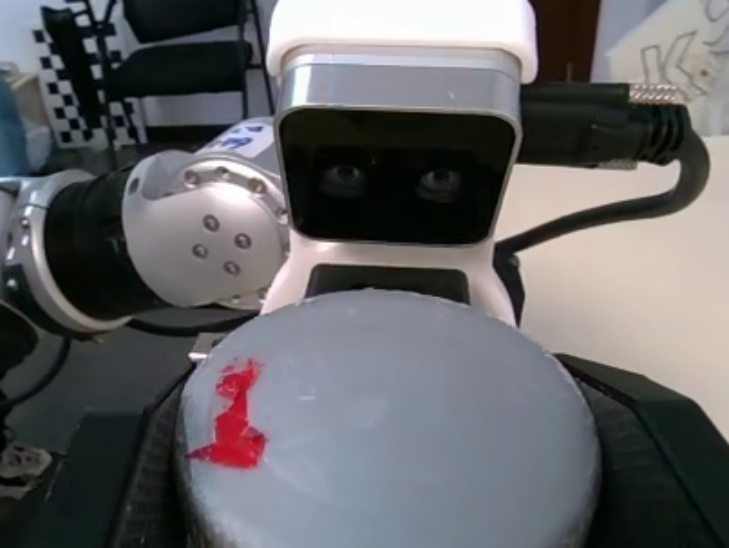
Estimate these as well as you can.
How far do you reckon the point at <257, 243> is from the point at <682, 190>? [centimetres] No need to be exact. 13 centimetres.
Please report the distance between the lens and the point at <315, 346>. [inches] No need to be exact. 3 inches.
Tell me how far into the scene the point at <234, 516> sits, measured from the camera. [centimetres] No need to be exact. 7 centimetres.
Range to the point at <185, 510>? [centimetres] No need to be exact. 8 centimetres.
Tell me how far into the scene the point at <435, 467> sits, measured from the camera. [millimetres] 74 millimetres.
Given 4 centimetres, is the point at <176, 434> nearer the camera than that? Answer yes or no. No.
